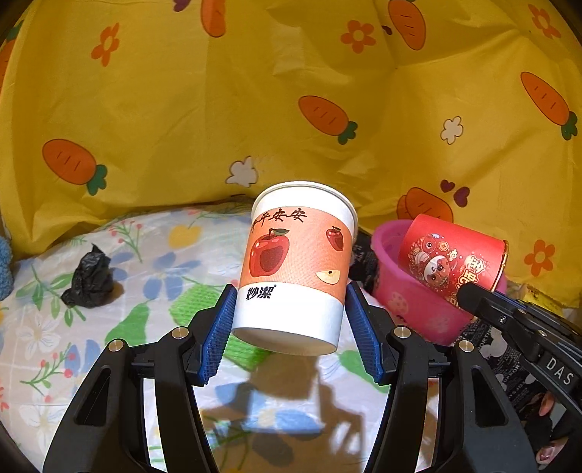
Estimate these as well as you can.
Along the camera's viewing axis, the surface at [287, 220] is eleven centimetres out.
The camera is separated from the surface at [159, 194] by thirty-seven centimetres.
The real-world distance between the surface at [227, 225] and the surface at [159, 268] is approximately fourteen centimetres.
Looking at the surface at [207, 47] and the surface at [227, 225], the one further back is the surface at [227, 225].
The surface at [125, 118] is at a depth of twenty-six centimetres.
The depth at the surface at [159, 268] is thirty-one centimetres.
The z-distance from the camera to the surface at [449, 217] is forty-seven centimetres.
The vector from the surface at [125, 118] to the surface at [287, 220] has a length of thirty-six centimetres.
